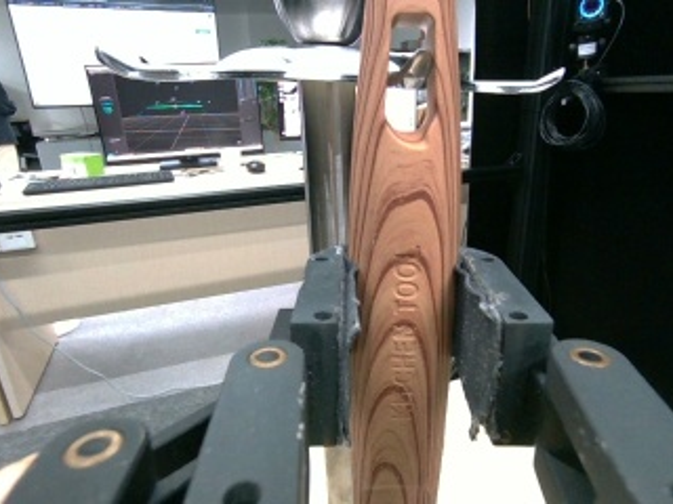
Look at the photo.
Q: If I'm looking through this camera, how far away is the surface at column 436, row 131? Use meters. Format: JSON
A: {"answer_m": 0.093}
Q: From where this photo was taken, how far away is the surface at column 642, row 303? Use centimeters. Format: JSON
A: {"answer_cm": 113.4}
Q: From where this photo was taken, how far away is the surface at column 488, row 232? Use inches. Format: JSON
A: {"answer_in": 55.8}
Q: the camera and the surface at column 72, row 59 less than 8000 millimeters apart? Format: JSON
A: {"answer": true}
